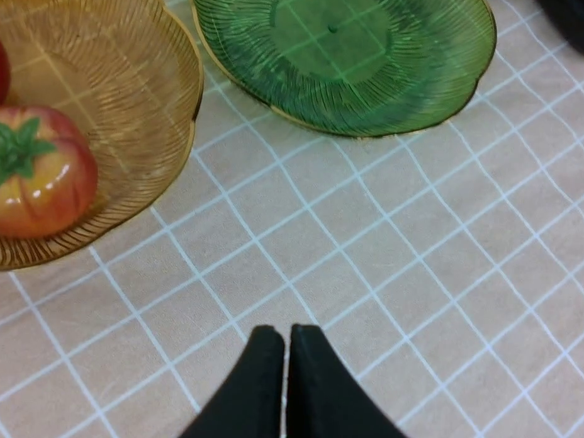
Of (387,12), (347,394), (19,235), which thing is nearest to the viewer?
(347,394)

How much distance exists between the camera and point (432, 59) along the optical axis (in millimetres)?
480

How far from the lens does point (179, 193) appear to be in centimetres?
39.3

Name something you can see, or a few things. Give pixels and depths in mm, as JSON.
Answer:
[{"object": "green plate", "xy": [342, 61], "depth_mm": 465}, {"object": "eggplant", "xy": [581, 16], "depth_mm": 509}]

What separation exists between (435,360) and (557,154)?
8.46 inches

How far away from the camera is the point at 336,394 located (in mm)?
87

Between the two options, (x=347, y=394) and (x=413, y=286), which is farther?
(x=413, y=286)

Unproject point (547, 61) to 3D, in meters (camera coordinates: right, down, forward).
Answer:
(0.229, -0.142, 0.522)

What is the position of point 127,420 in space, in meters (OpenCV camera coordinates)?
(-0.099, 0.121, 0.338)

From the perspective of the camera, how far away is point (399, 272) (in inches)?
16.35

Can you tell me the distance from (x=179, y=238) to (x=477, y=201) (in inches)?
9.23

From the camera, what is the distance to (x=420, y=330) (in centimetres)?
40.4

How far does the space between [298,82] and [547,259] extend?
0.238 meters

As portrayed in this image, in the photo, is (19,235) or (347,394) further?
(19,235)

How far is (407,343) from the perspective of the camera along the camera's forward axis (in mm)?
398

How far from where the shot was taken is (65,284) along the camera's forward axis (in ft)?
1.166

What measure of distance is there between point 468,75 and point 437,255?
14.6 cm

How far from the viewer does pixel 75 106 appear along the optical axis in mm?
397
